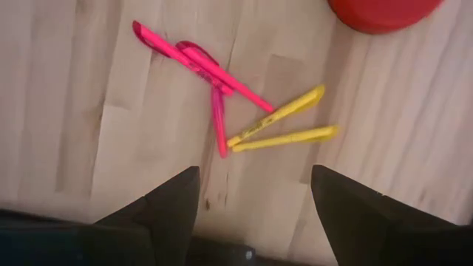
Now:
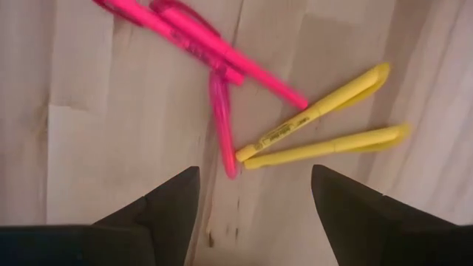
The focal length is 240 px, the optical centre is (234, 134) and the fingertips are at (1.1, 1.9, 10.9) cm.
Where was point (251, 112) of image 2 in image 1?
[237, 114]
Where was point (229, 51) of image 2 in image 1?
[224, 75]
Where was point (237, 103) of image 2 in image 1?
[228, 107]
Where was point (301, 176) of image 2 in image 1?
[272, 157]
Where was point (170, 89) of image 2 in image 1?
[185, 97]
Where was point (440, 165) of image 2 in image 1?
[364, 151]
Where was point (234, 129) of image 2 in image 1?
[226, 124]
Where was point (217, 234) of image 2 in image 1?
[212, 199]
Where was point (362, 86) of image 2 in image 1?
[307, 99]
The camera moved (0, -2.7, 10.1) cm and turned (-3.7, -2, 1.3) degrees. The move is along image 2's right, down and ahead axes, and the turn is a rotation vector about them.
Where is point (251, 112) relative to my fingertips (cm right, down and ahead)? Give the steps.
Match in image 1: (237, 114)
Lens distortion: small
With the camera's turn undone = (237, 114) rotated by (3.7, 2, -1.3) degrees = (245, 98)
Shift in y = 98 - 112 = -14 px
Pixels from centre = 98 - 134 = -36 px
Depth = (focal length * move down - pixels from centre * move ahead) / shift = (240 * (-2.7) - (-36) * 10.1) / (-14) = (-648 - (-363.6)) / (-14) = -284.4 / (-14) = 20.3 cm
Right of the camera = (x - centre x) * depth / focal length = (251 - 234) * 20.3 / 240 = 1.4 cm
Down from the camera = (y - centre y) * depth / focal length = (112 - 134) * 20.3 / 240 = -1.9 cm
Offset = (right, down, depth) - fingertips = (1.4, -1.9, 20.3) - (1.1, 1.9, 10.9) = (0.3, -3.8, 9.4) cm
Is that point where the fingertips would close? no
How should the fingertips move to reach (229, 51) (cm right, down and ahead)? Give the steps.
Match in image 1: (224, 75)
Lens distortion: small
With the camera's turn undone = (224, 75) rotated by (3.7, 2, -1.3) degrees = (231, 58)
Shift in y = 58 - 51 = 7 px, too small to triangulate
Estimated depth ≈ 17.7 cm
Right of the camera = (x - centre x) * depth / focal length = (229 - 234) * 17.7 / 240 = -0.4 cm
Down from the camera = (y - centre y) * depth / focal length = (51 - 134) * 17.7 / 240 = -6.1 cm
Offset = (right, down, depth) - fingertips = (-0.4, -6.1, 17.7) - (1.1, 1.9, 10.9) = (-1.5, -8.0, 6.8) cm
Is that point where the fingertips would close? no
